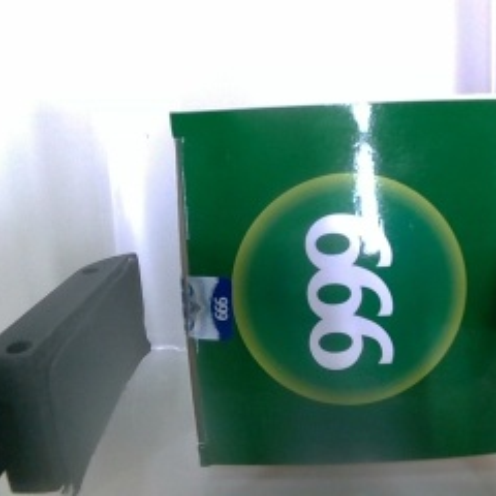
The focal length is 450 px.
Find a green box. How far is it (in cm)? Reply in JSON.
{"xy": [344, 195], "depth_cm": 7.9}
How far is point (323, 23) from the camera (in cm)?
18.1
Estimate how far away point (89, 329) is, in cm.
7.3
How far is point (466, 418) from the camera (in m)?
0.083
